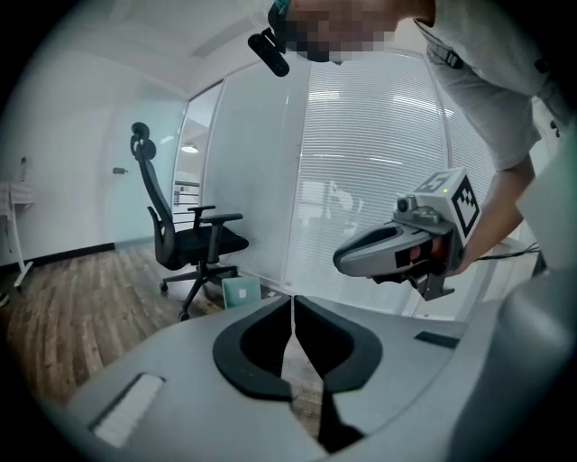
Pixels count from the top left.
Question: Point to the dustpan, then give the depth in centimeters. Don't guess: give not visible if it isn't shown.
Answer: not visible

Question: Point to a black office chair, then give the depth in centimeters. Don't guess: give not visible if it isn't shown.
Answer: [193, 238], 80.6 centimeters

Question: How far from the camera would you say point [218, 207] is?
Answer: 130.8 centimeters.

